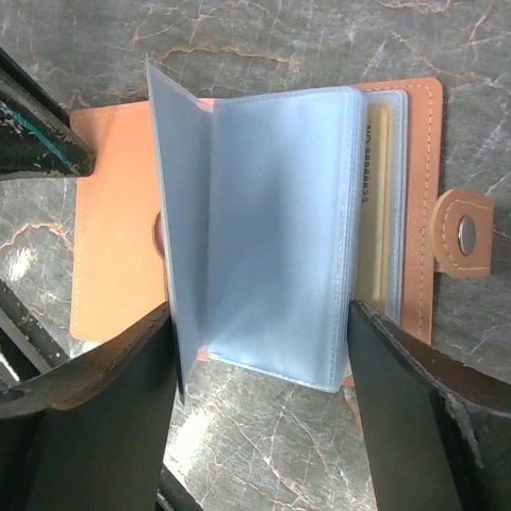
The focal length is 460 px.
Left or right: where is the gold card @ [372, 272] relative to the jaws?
Right for the gold card @ [372, 272].
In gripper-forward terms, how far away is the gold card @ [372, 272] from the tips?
Approximately 0.8 centimetres.
